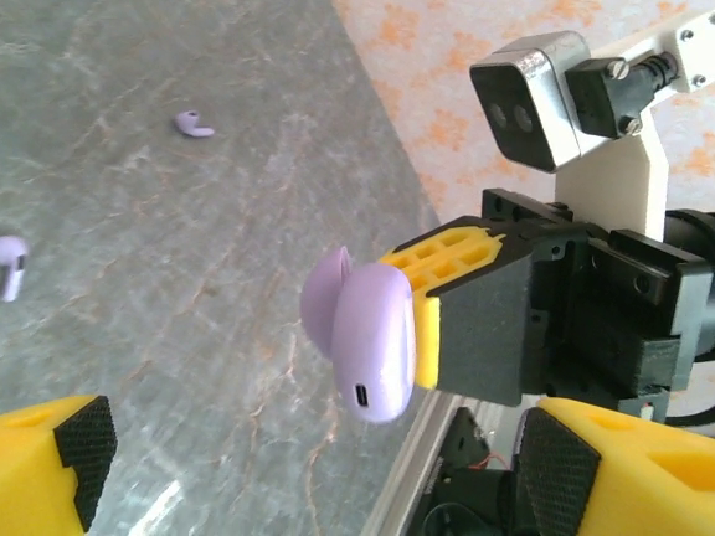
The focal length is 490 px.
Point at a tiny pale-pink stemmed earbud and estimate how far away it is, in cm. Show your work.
Location: (8, 250)
Edge pixels: (8, 236), (8, 302)
Size in pixels = 302 - 236 = 66 px
Actual size ≈ 3.3 cm
Distance = focal length · actual size / size in pixels = 490 · 3.3 / 66 = 24.5 cm
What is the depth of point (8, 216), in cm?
25.5
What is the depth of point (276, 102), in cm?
44.4
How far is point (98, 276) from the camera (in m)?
0.282
